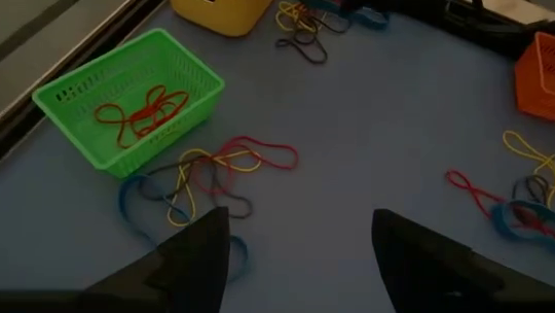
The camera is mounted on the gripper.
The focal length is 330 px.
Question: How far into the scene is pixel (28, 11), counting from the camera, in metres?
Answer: 1.538

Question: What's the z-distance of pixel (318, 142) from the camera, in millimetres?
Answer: 406

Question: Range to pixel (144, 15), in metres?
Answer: 0.462

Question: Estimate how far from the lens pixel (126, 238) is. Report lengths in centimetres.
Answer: 31.5

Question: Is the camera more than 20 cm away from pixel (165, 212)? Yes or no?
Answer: Yes.

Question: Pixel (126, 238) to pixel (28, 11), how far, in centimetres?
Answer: 175.4

